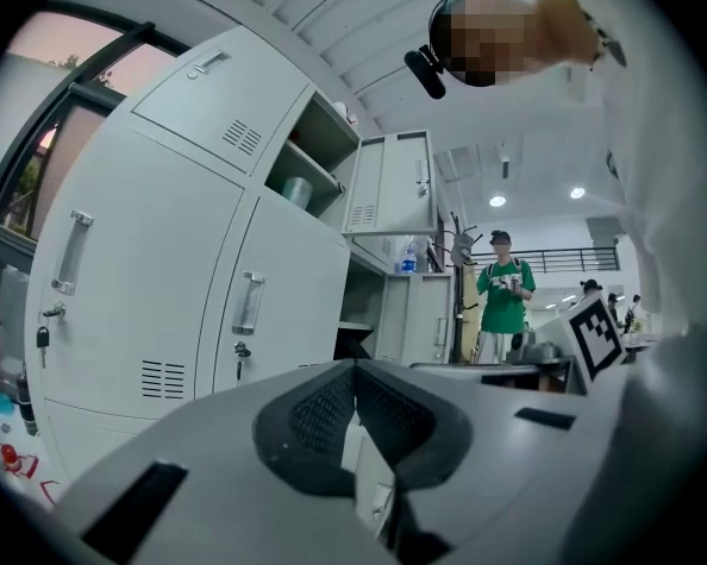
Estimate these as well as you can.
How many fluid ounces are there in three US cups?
Three US cups hold 24 US fluid ounces.
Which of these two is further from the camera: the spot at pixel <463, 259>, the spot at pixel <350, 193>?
spot at pixel <463, 259>
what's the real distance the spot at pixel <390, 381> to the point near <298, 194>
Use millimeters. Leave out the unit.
456
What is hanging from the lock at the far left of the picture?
A key
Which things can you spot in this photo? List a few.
Lockers, keys, gripper jaws, people, ceiling lights, railing
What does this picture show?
A wide-angle view past a gripper's dark jaws shows pale metal lockers, some of them open, in a white room with people in it.
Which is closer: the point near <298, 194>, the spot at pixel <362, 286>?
point near <298, 194>
